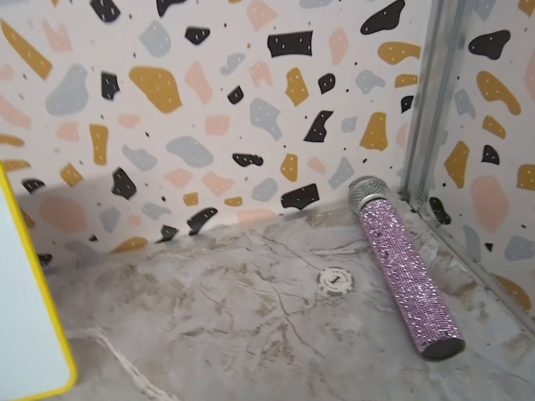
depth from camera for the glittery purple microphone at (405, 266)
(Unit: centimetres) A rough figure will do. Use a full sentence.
From the viewpoint of this photo, the glittery purple microphone at (405, 266) is 34 cm away.
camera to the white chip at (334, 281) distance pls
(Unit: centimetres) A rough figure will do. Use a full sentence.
The camera sees the white chip at (334, 281) at a depth of 39 cm.
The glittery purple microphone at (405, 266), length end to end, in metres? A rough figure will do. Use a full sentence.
Measured end to end, the glittery purple microphone at (405, 266) is approximately 0.22 m.
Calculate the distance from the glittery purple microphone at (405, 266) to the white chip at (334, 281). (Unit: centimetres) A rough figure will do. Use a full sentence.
The distance separating the glittery purple microphone at (405, 266) and the white chip at (334, 281) is roughly 7 cm.
